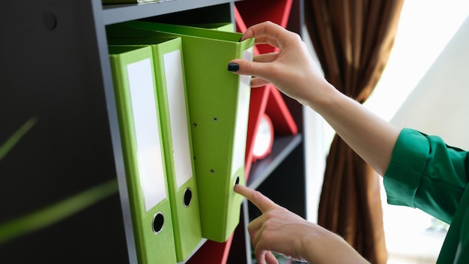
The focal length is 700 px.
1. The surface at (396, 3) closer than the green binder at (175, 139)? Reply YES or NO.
NO
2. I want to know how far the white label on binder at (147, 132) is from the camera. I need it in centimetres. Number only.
91.1
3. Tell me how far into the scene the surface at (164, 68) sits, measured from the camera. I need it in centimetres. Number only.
93.0
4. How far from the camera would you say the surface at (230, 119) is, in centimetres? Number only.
100.8
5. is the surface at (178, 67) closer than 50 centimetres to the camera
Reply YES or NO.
NO
